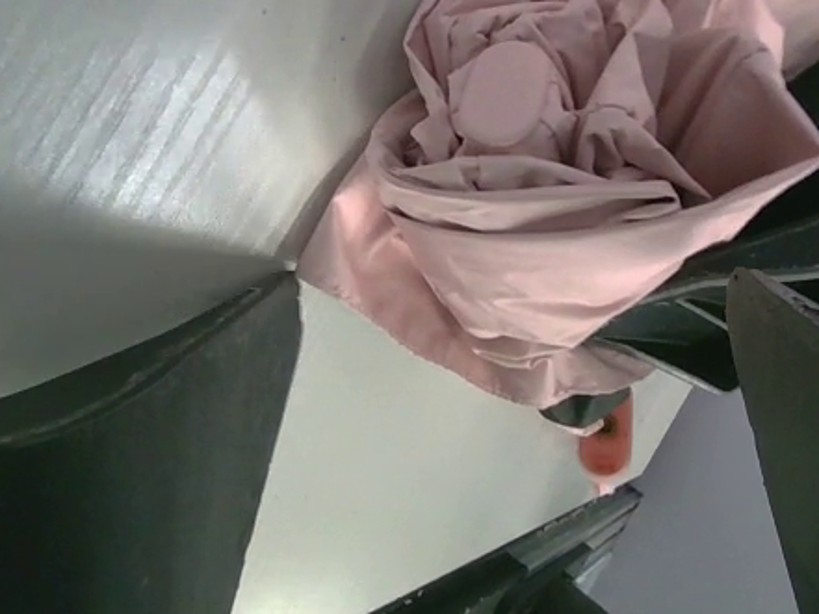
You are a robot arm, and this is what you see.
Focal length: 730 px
Input: The pale pink fabric umbrella seen at (598, 123) within 2 cm of the fingers' ends?
Output: no
